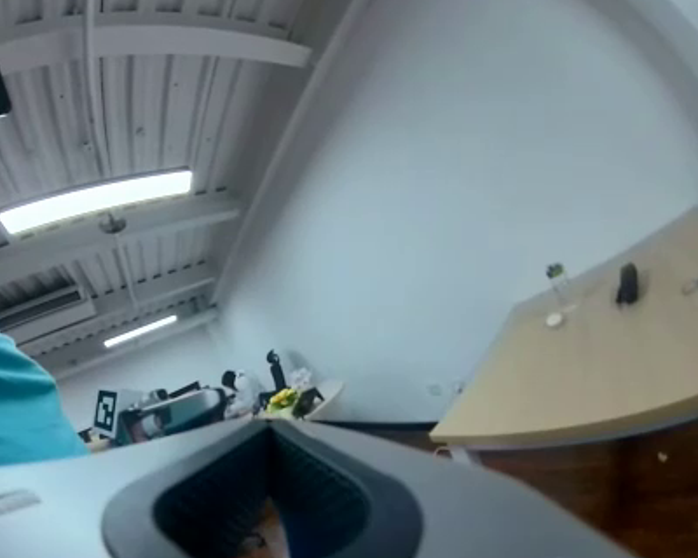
1. So is point column 102, row 349 further from the camera than 7 m, would you say?
No
2. point column 388, row 314 or point column 220, row 356 nearer to camera
Tell me briefly.
point column 388, row 314
3. Is point column 245, row 264 less than 6 m out from the lens?
Yes
4. What's the distance to point column 60, row 271 from the camera position? Measure in m. Answer in a sentence.
The camera is 1.53 m from point column 60, row 271.
